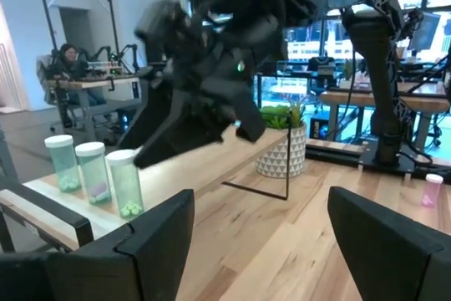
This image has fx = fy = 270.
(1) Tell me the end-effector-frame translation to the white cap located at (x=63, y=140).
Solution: Left by 7.9 in, down by 1.3 in and forward by 7.3 in
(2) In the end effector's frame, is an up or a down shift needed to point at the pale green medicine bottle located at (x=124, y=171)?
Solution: Down
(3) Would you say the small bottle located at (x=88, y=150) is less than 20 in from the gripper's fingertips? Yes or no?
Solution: Yes
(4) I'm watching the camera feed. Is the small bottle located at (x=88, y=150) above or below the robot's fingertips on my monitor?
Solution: Above
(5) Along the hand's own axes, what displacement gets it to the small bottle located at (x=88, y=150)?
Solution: Left by 6.1 in, down by 1.3 in and forward by 6.1 in
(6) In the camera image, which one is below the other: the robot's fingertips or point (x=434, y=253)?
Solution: Point (x=434, y=253)
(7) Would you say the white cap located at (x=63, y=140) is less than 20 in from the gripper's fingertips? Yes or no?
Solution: Yes
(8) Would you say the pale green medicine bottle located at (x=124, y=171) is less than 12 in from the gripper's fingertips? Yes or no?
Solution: Yes
